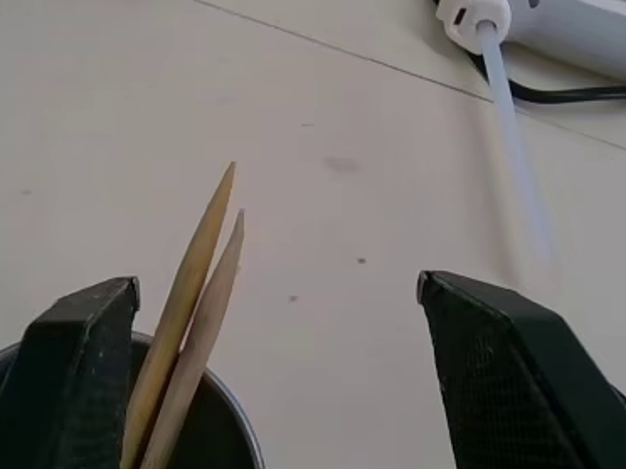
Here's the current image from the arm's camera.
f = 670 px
the point at (280, 89) → the point at (510, 158) length (m) ... 0.10
pixel of the wooden skewer ... (185, 291)
viewer distance to the point at (483, 56) (m) ... 0.31
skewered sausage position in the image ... Skewered sausage not found
